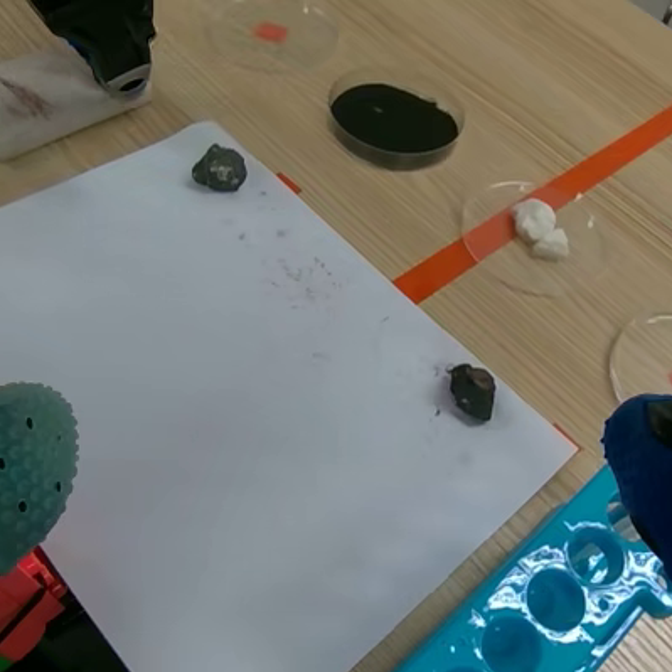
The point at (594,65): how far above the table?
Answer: approx. 0.0 in
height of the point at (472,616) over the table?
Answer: approx. 0.7 in
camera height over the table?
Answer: approx. 10.9 in
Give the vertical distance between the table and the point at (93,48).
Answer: approx. 2.3 in
